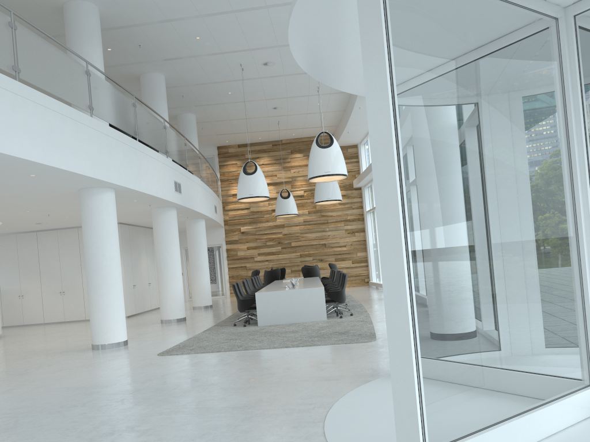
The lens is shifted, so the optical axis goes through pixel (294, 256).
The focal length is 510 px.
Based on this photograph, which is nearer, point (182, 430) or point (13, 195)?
point (182, 430)

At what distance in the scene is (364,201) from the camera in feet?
71.9

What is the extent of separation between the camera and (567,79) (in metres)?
2.15

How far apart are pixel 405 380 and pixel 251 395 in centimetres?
293

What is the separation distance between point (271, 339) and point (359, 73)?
5.26 metres

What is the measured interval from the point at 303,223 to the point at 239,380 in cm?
1657

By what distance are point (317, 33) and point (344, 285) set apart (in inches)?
303

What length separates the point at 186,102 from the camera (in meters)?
16.3

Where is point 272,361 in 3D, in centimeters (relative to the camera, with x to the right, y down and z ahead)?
(-31, 146, 705)

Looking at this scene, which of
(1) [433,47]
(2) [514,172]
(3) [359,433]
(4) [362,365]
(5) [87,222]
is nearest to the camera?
(2) [514,172]

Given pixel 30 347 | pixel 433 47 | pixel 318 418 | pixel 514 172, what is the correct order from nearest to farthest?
pixel 514 172 < pixel 433 47 < pixel 318 418 < pixel 30 347

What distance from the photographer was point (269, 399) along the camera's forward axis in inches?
202

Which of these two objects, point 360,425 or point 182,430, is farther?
point 182,430

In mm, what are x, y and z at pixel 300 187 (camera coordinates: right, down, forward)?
(239, -3018, 22312)

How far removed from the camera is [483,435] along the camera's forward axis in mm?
2420

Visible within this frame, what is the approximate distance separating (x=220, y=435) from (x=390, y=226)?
242 centimetres

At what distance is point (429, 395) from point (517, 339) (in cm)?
56

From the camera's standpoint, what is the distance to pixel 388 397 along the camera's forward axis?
15.7 ft

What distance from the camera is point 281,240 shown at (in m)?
22.4

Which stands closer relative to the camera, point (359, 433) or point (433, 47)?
point (433, 47)

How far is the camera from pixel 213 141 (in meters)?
21.6

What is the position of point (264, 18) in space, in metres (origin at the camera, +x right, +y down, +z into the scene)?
(-0.66, -5.20, 11.17)

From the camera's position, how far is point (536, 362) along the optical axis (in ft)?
7.40
